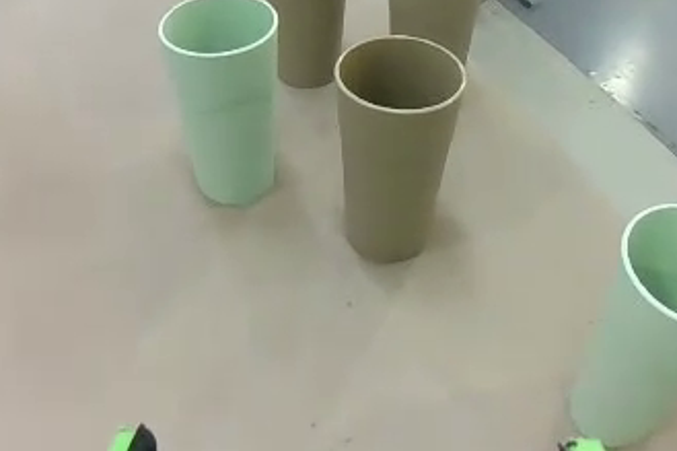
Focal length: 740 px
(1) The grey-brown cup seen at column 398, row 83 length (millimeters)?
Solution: 170 mm
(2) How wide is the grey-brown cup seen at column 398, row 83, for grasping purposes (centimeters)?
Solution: 7.1 cm
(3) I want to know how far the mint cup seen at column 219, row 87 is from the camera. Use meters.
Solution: 0.520 m
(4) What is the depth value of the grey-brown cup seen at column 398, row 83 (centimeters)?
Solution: 53.0 cm
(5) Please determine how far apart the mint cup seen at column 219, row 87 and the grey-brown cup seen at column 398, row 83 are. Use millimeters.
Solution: 130 mm
